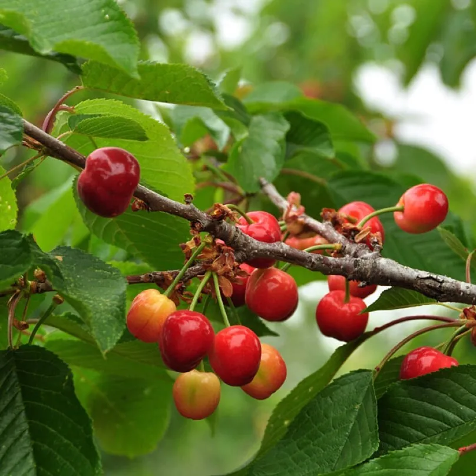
Along the viewing direction, how far away is the green leaf @ (155, 83)? -> about 34.7 centimetres
What's the minimum gripper opening that fits around the red cherry @ (108, 181)? -> about 2.2 centimetres
Report the point-to-point distance between the green leaf @ (155, 83) and the red cherry @ (108, 181). -> about 4.9 centimetres
The cherry stem @ (411, 337) — depth? -> about 38.7 centimetres
Let me know the depth of the red cherry @ (108, 181). -> about 31.5 centimetres
